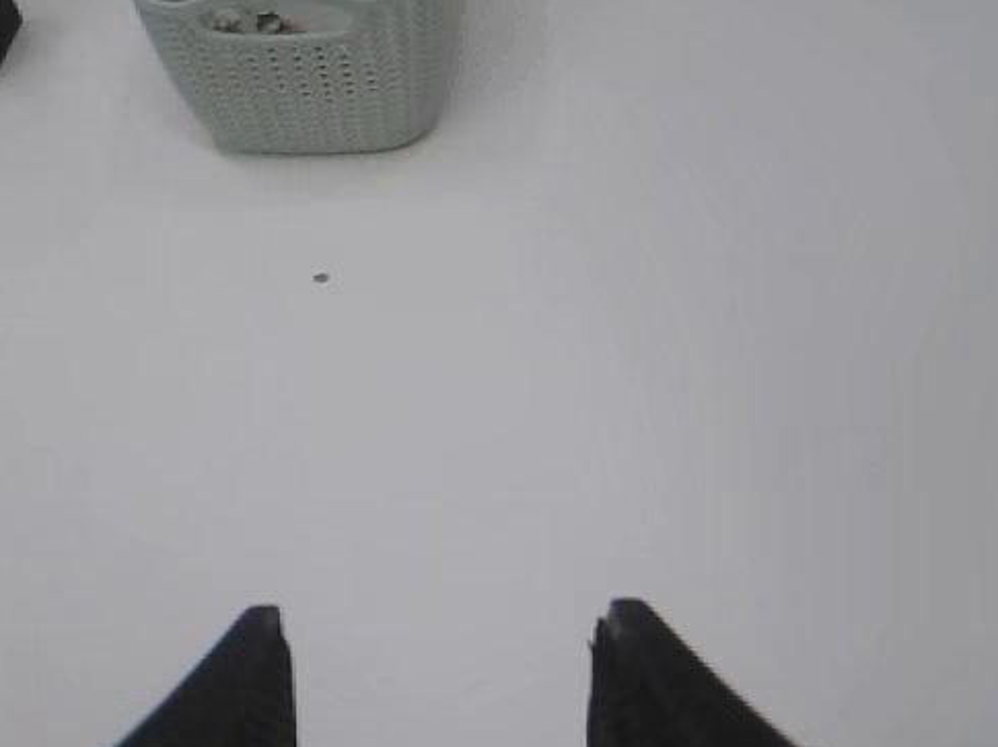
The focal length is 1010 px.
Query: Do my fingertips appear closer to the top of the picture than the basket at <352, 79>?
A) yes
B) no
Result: B
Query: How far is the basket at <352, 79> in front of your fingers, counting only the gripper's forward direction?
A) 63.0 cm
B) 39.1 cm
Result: B
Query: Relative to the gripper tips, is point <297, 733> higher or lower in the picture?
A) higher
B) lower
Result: B
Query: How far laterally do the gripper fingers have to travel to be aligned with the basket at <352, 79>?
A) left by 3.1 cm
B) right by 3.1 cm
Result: A
